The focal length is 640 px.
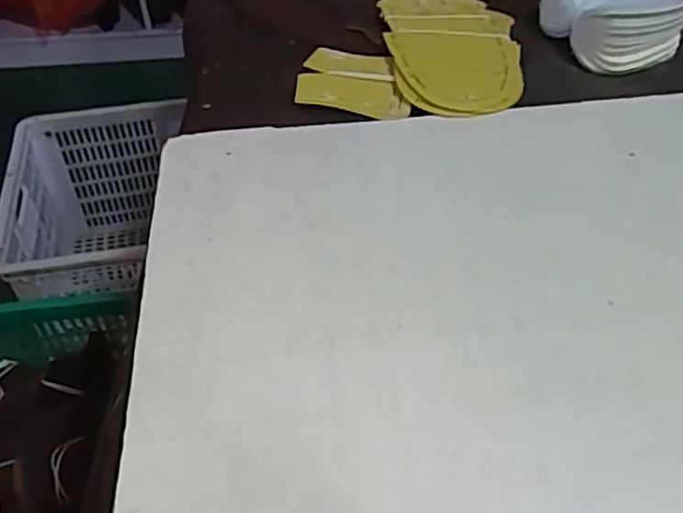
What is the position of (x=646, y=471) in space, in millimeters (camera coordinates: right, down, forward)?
(126, 88, 268)

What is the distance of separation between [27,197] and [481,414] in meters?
1.142

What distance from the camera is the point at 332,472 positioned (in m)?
0.265

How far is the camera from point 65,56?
2.068 meters

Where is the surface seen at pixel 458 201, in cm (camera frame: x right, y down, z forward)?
(7.0, -3.3, 38.4)

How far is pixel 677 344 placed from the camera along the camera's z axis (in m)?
0.308

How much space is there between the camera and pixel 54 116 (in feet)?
4.221

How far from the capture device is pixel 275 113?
436 millimetres

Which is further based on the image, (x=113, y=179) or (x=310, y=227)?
(x=113, y=179)

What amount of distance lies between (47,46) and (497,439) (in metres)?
2.081

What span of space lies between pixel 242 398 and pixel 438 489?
93 mm

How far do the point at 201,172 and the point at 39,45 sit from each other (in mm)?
1866

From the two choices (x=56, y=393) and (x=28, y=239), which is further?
(x=28, y=239)

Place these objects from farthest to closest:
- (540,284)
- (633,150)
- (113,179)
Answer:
1. (113,179)
2. (633,150)
3. (540,284)

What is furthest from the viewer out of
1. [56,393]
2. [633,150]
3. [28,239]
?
[28,239]

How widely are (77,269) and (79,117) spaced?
1.364 ft

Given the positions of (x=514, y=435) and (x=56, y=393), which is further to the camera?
(x=56, y=393)

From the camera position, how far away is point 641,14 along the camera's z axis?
47.9 centimetres

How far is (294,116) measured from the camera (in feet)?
1.440

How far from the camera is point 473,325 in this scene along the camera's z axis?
321 millimetres

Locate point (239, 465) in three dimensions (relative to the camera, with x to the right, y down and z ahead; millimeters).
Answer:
(-42, 86, 267)

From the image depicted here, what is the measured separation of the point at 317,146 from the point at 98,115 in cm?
101.6

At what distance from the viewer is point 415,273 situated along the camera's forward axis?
34.2 cm
